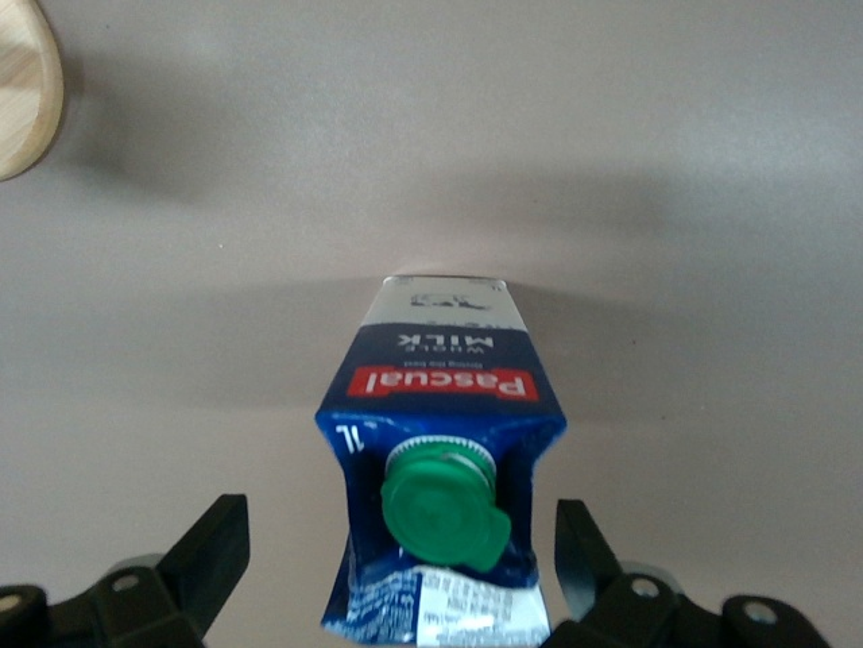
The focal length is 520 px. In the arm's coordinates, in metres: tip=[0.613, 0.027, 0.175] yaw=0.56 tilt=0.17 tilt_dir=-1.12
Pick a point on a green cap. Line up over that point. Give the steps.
Green cap: at (441, 516)
Where the gripper would land: (402, 527)
Error right in the image: about 0.013 m
Error up in the image: about 0.020 m
Image right, in the arm's axes = (cos(yaw), sin(yaw)) = (cos(0.56), sin(0.56)) = (0.847, 0.531)
Image up, in the arm's axes = (-sin(yaw), cos(yaw)) = (-0.531, 0.847)
Move = error right * image right + error up * image up = 0.013 * (0.847, 0.531) + 0.020 * (-0.531, 0.847) = (0.000, 0.024) m
New position = tip + move = (0.613, 0.027) + (0.000, 0.024) = (0.613, 0.051) m
Length of the move = sqrt(0.000^2 + 0.024^2) = 0.024 m
Already lined up (within 0.02 m)? 0.024 >= 0.02, so no
